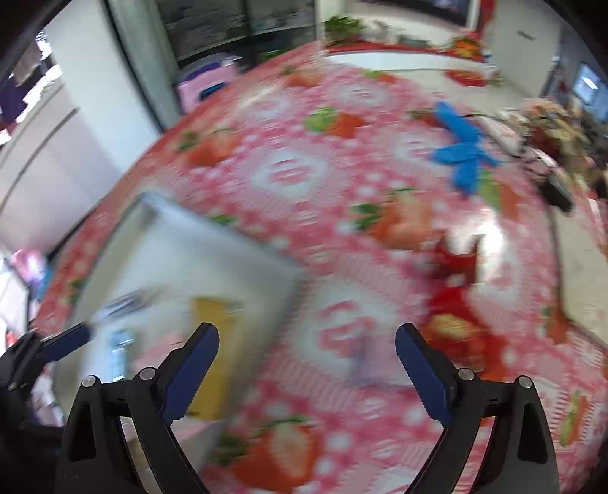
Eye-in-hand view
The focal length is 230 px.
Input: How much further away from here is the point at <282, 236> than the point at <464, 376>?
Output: Approximately 146 mm
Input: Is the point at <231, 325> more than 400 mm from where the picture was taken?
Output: No
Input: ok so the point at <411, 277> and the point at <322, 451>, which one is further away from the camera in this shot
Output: The point at <411, 277>
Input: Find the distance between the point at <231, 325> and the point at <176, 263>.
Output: Approximately 86 mm
